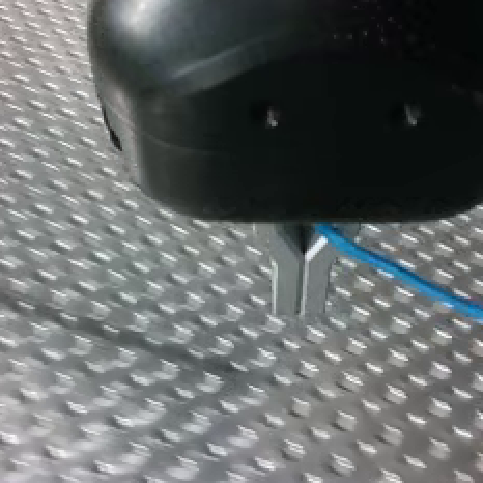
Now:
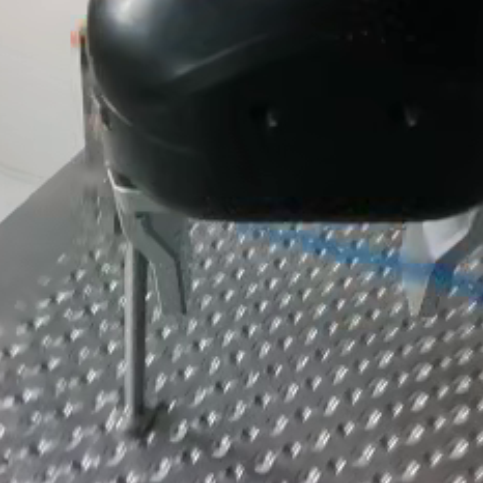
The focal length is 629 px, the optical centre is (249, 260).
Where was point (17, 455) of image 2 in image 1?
out of view
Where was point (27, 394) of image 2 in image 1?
out of view
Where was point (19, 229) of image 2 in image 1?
out of view
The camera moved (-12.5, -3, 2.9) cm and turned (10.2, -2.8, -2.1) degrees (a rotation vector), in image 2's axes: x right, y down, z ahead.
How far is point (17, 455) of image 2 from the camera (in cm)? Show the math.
Same point in image 1: out of view, so can't triangulate
Depth by eye ≈ 26.2 cm
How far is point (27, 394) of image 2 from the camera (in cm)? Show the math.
Same point in image 1: out of view, so can't triangulate
Depth by eye ≈ 28.6 cm
